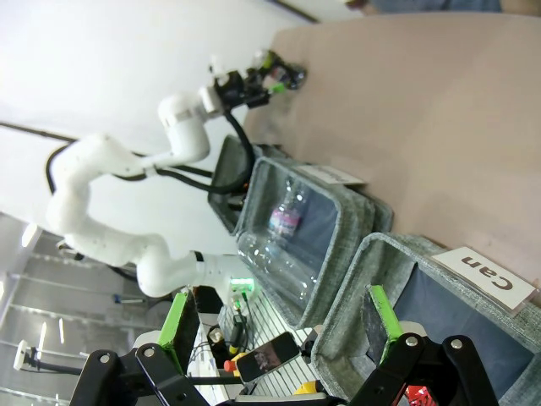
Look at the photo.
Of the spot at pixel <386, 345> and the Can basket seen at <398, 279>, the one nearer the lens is the spot at pixel <386, 345>.
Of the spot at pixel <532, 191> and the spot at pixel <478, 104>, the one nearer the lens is the spot at pixel <532, 191>.
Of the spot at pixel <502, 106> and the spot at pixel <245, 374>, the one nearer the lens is the spot at pixel <502, 106>.
